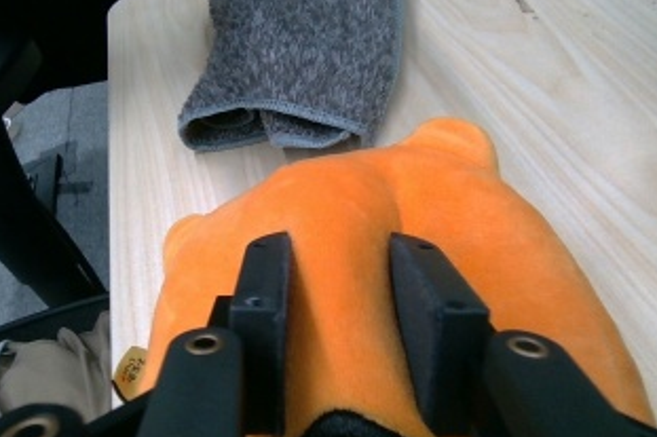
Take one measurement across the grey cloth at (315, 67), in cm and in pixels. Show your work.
Physical span ≈ 10.0 cm
Opposite edges: (205, 67), (398, 67)
Span in the image = 398 − 205 = 193 px
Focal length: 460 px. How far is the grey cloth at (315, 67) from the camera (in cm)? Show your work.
Depth = focal length × physical span ÷ span in the image = 460 × 10.0 ÷ 193 = 23.8 cm
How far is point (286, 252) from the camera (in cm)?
9.3
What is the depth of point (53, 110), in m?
1.556
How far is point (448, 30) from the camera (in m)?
0.273
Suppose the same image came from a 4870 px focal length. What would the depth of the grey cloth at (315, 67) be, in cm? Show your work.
Depth = focal length × physical span ÷ span in the image = 4870 × 10.0 ÷ 193 = 252.3 cm
